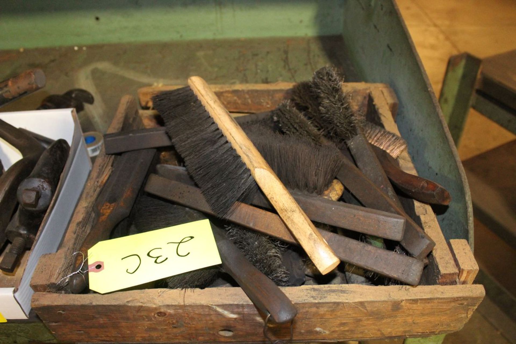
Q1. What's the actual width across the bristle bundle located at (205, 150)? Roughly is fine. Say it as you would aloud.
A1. Six centimetres

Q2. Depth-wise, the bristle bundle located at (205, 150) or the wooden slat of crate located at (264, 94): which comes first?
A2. The bristle bundle

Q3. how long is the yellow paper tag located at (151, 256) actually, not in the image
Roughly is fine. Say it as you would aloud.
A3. Fourteen centimetres

